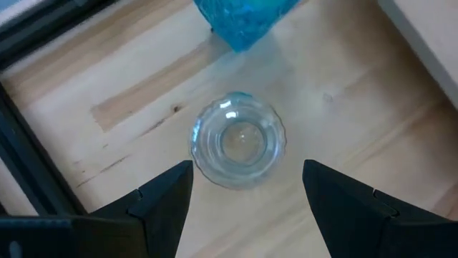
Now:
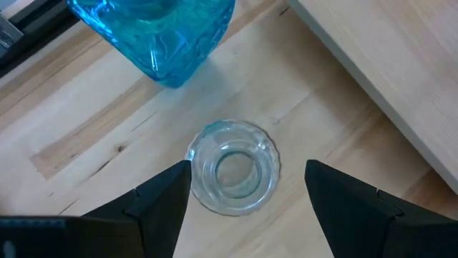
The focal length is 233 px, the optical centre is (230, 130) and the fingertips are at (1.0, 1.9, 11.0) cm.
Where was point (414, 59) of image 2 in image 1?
out of view
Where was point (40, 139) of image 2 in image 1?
[101, 92]
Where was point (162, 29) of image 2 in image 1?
out of view
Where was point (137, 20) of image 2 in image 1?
out of view
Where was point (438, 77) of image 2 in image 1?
out of view
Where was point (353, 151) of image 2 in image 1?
[403, 138]
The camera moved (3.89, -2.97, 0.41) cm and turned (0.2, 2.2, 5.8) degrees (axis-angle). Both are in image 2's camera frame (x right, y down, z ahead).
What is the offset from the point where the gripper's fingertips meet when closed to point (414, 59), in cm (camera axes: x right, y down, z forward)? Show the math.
Same point in image 1: out of view, so can't triangulate
Estimated depth ≈ 18.3 cm
Right of the camera ≈ 14.7 cm
Down from the camera ≈ -5.7 cm
Offset = (right, down, depth) - fingertips = (14.7, -5.7, 18.3) - (1.0, 1.9, 11.0) = (13.7, -7.6, 7.3) cm
Between the fingers? no
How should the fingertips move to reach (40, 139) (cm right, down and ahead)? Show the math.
Same point in image 1: (101, 92)
Lens distortion: small
With the camera's turn undone = (101, 92) rotated by (-0.2, -2.2, -5.8) degrees = (86, 106)
Parallax in x = 86 - 40 = 46 px
Pixels from centre = 86 - 230 = -144 px
Depth = (focal length × move right - pixels from centre × move ahead) / parallax = (233 × 3.89 - (-144) × 0.41) / 46 = (906.37 - (-59.04)) / 46 = 965.41 / 46 = 21.0 cm
Right of the camera ≈ -17.4 cm
Down from the camera ≈ 0.8 cm
Offset = (right, down, depth) - fingertips = (-17.4, 0.8, 21.0) - (1.0, 1.9, 11.0) = (-18.4, -1.1, 10.0) cm
Between the fingers? no
